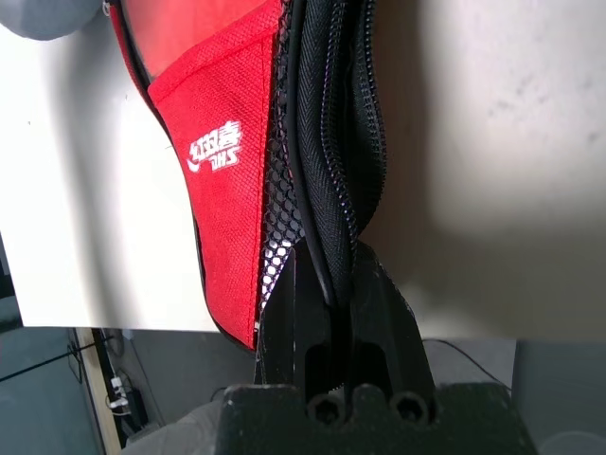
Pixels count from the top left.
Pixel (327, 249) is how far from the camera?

9.3 centimeters

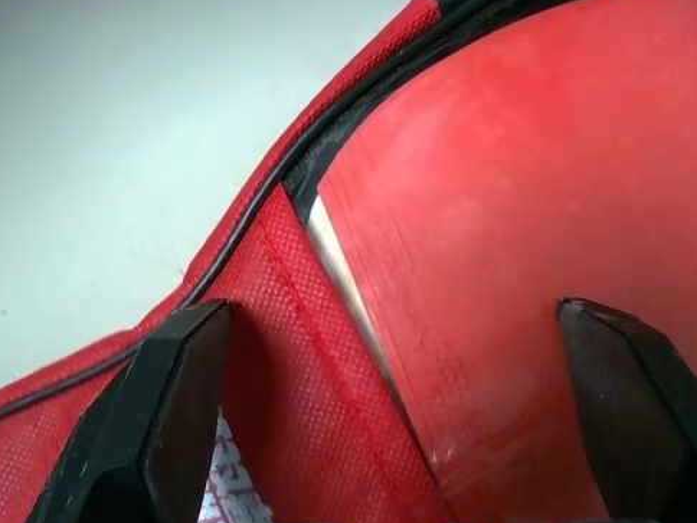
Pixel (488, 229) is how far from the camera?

12.3 centimeters

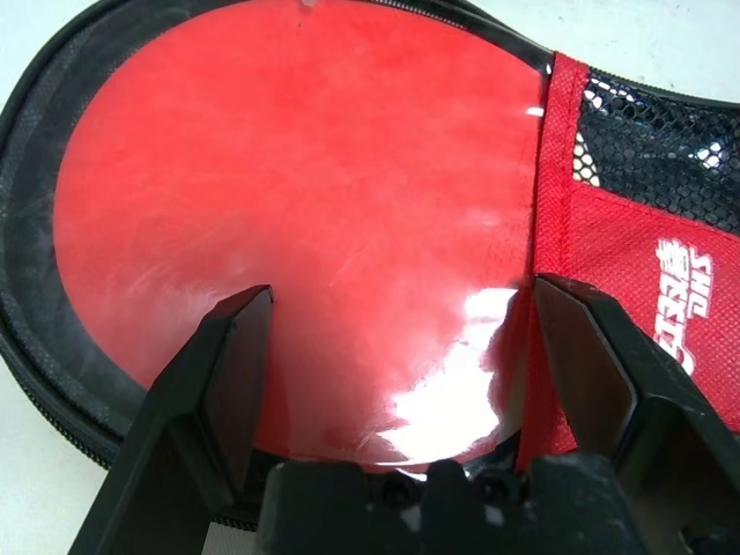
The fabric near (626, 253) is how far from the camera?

13.5 centimeters

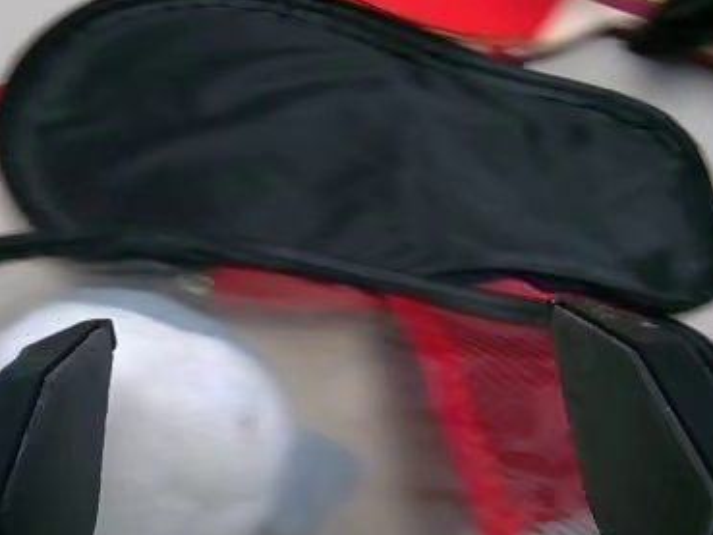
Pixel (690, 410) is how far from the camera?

8.9 centimeters

